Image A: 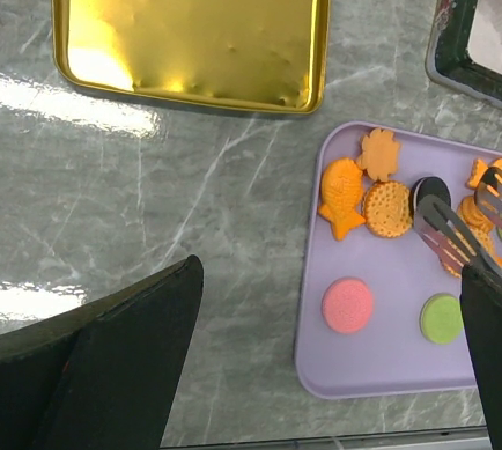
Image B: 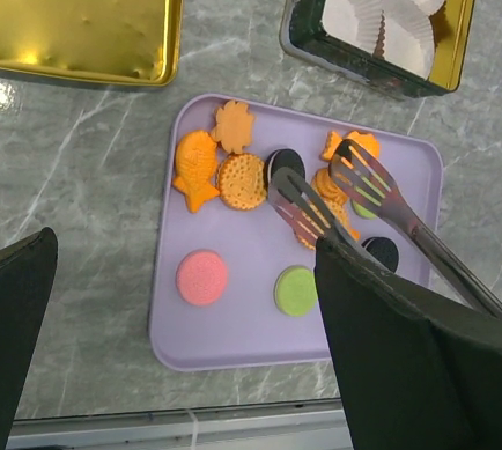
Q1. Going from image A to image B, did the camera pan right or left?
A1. Right

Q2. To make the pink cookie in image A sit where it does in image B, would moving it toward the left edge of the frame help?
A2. Yes

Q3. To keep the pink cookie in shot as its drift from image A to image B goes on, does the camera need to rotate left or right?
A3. Left

